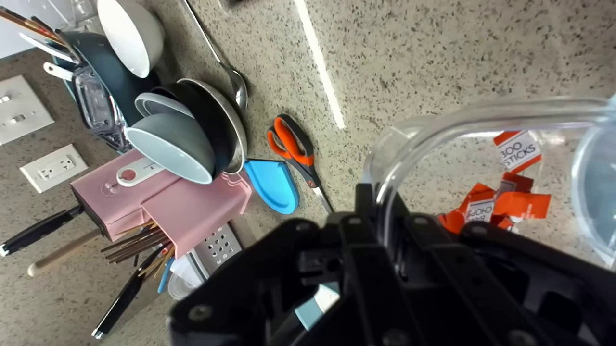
If I'm looking through this camera, how far away is the spot at pixel (x=62, y=22)? No need to be exact.
Answer:
0.63 meters.
From this vantage point, how far off is the spot at pixel (x=482, y=53)? No need to be exact.
Answer:
0.27 meters.
How far is the spot at pixel (x=145, y=246) from where the picture was taken? No need to be exact.
Answer:
0.55 meters.
How far does the spot at pixel (x=203, y=296) lie from the point of view of this shot? No need to be exact.
Answer:
0.09 meters.
Measure how far the spot at pixel (x=145, y=246) and the spot at pixel (x=203, y=296) are from each other. No need to be exact.
Answer:
0.52 meters.
Are the camera and the spot at pixel (x=251, y=113) more than 0.8 meters apart? Return a boolean.
Answer:
False
I'm trying to figure out if the spot at pixel (x=365, y=319) or the spot at pixel (x=63, y=141) is closer to the camera. Which?
Answer:
The spot at pixel (x=365, y=319).
